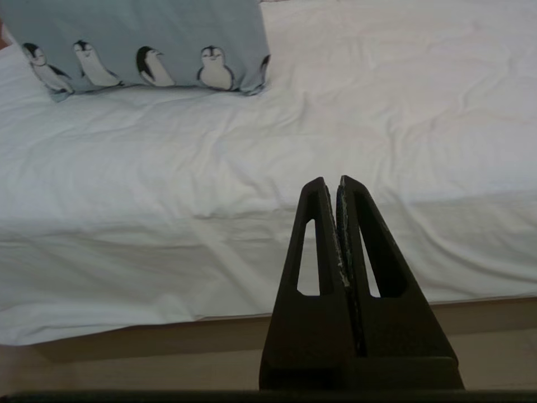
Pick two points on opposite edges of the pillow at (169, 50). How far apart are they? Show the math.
Real size ≈ 46.3 cm
Opposite edges: (21, 50), (269, 50)
Size in pixels = 269 - 21 = 248 px
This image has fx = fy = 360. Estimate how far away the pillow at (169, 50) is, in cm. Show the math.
Depth = focal length · real size / size in pixels = 360 · 46.3 / 248 = 67.2 cm
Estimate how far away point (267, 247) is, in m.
0.572
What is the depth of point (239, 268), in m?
0.590
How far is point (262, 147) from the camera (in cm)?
58.5
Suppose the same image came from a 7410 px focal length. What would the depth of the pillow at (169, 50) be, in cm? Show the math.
Depth = focal length · real size / size in pixels = 7410 · 46.3 / 248 = 1383.4 cm
